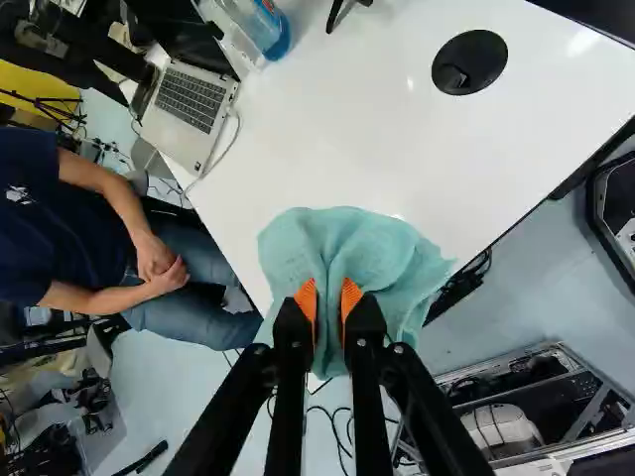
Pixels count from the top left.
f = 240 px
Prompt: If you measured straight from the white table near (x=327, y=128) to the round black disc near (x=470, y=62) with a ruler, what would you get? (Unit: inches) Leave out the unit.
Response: 8.3

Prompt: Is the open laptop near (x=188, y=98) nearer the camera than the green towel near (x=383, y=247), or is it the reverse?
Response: green towel

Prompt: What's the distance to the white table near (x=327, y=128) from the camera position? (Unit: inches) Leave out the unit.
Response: 15.5

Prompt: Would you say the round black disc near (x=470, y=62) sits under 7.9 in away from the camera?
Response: no

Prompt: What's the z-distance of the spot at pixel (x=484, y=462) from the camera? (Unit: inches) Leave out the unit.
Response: 3.0

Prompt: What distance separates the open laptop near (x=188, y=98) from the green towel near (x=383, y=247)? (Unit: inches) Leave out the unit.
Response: 25.0

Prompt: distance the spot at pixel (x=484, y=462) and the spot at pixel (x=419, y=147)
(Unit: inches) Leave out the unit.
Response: 13.1

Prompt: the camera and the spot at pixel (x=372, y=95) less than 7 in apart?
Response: no

